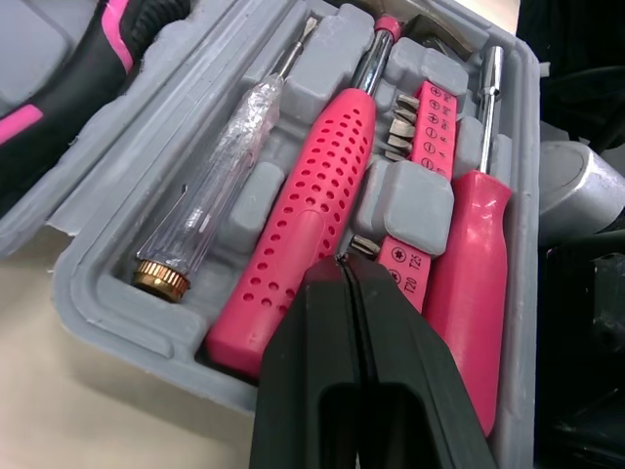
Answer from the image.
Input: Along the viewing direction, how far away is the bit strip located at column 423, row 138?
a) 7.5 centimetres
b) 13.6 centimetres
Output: b
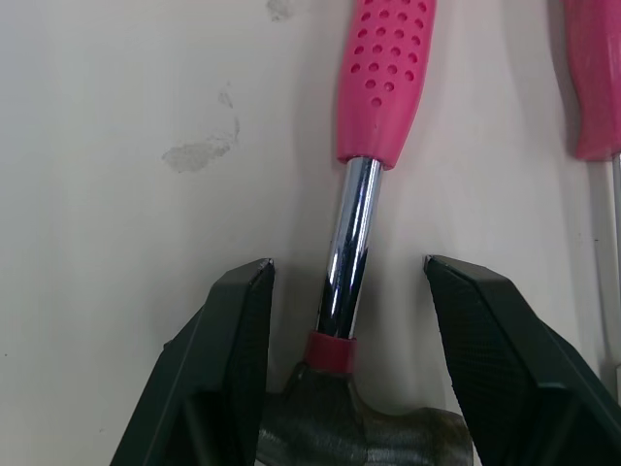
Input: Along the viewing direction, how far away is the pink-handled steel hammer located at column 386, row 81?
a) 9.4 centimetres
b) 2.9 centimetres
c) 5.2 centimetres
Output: a
